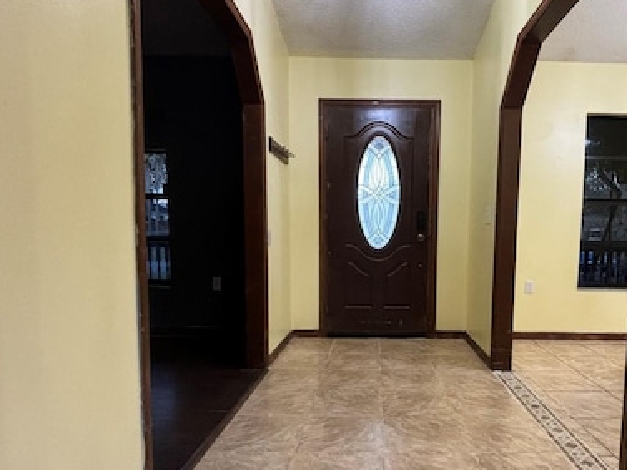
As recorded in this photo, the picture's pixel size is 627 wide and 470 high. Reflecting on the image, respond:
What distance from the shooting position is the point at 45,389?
3.96ft

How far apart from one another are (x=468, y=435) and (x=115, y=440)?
148 centimetres

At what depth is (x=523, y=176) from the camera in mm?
4174

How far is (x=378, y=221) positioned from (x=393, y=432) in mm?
2386

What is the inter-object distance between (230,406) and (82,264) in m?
1.60

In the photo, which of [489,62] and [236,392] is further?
[489,62]

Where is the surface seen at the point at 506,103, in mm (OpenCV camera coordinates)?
(1239, -831, 3174)

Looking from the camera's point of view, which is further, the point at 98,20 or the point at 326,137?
the point at 326,137

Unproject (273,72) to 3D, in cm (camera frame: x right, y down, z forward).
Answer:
(-26, -115, 381)

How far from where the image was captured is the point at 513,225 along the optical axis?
10.4 ft

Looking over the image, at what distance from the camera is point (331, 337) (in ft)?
14.5

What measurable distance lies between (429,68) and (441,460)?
331 centimetres

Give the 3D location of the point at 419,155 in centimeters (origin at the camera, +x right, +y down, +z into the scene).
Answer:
(93, -67, 431)

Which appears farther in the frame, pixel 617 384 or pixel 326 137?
pixel 326 137

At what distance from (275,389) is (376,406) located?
65 centimetres

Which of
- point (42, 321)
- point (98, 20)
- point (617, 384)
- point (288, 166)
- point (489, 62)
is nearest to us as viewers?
point (42, 321)

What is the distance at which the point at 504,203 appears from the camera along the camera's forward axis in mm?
3180

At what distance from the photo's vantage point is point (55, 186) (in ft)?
4.15

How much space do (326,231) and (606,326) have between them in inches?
101

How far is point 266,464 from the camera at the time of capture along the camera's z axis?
2002 millimetres

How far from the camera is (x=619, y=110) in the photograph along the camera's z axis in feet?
13.3

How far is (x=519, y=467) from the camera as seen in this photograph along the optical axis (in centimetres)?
186

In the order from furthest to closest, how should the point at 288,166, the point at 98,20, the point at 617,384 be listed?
the point at 288,166, the point at 617,384, the point at 98,20
